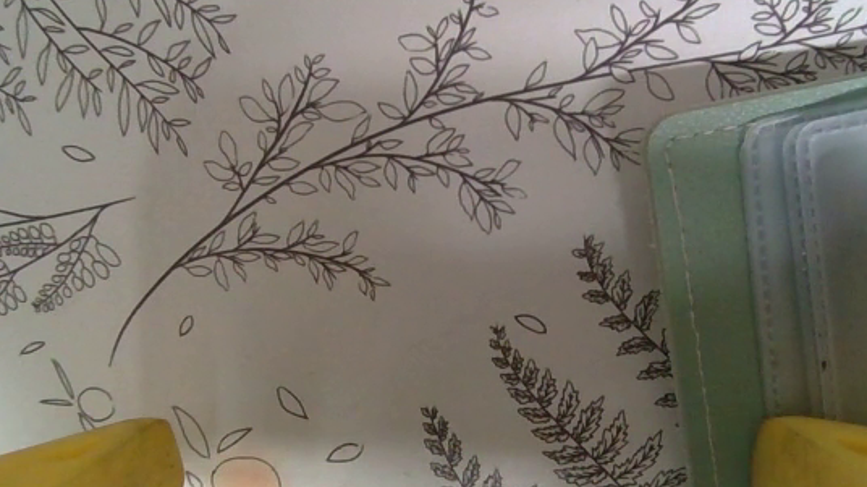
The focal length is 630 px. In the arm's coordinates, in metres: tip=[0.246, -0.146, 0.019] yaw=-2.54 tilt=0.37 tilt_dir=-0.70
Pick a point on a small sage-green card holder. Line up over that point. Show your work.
Small sage-green card holder: pixel (822, 212)
Going straight down, the gripper lands at: (494, 420)
Error right in the image ~ 0.045 m
Error up in the image ~ 0.035 m
Image right, in the arm's axes = (cos(yaw), sin(yaw)) = (cos(-2.54), sin(-2.54)) = (-0.824, -0.566)
Image up, in the arm's axes = (-sin(yaw), cos(yaw)) = (0.566, -0.824)
Move = error right * image right + error up * image up = 0.045 * (-0.824, -0.566) + 0.035 * (0.566, -0.824) = (-0.017, -0.054) m
Goal = tip + move = (0.246, -0.146) + (-0.017, -0.054) = (0.229, -0.200) m
Distance to move = sqrt((-0.017)**2 + (-0.054)**2) = 0.057 m
Lined up before the move (within 0.02 m)? 0.057 >= 0.02, so no
